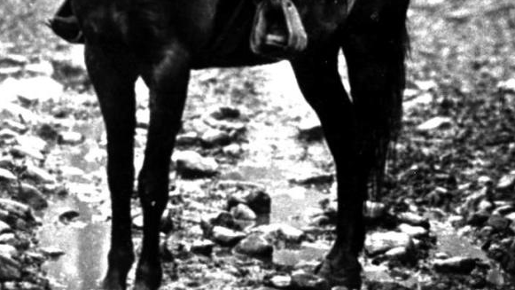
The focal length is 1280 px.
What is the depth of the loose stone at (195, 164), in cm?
766.4
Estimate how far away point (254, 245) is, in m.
6.148
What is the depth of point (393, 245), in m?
6.398
